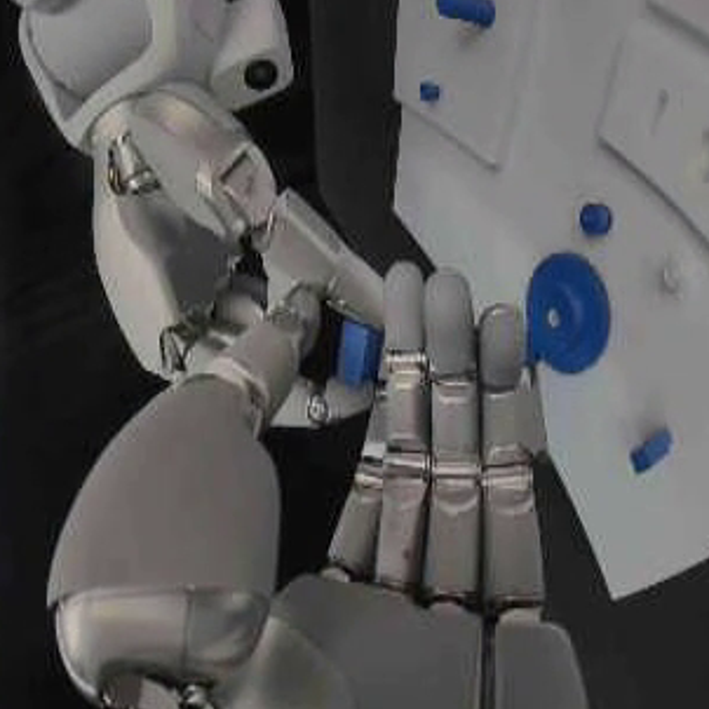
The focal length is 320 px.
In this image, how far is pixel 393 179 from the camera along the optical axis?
1.240 feet

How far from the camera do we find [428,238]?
0.326 m

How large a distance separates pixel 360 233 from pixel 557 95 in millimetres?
410

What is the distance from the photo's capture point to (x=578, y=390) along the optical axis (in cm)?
18.0

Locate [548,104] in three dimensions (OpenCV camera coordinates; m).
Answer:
(0.117, -0.119, 0.152)

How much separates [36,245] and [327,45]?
1476 millimetres

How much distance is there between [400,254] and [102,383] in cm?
83.9

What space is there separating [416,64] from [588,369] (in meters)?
0.232

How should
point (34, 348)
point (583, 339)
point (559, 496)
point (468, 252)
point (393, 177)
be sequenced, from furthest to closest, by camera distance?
point (34, 348) > point (393, 177) > point (468, 252) > point (559, 496) > point (583, 339)

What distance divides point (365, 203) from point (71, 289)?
4.110 feet

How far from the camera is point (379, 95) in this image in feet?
1.142

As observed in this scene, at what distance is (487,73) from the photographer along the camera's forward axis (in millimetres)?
176

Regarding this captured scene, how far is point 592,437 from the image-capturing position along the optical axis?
172 millimetres

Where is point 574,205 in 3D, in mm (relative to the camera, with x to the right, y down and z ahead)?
(128, -71, 158)

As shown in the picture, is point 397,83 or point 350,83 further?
point 350,83

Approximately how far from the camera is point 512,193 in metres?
0.202

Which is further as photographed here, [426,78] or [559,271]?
[426,78]

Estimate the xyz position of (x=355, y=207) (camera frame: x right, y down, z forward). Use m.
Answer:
(0.005, -0.200, 0.528)

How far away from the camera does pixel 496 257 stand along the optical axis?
0.773 feet

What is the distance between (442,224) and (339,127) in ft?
1.010

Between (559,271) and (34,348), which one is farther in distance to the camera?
(34,348)

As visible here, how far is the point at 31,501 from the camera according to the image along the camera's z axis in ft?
1.616

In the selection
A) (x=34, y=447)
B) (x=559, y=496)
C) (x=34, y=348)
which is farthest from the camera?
(x=34, y=348)
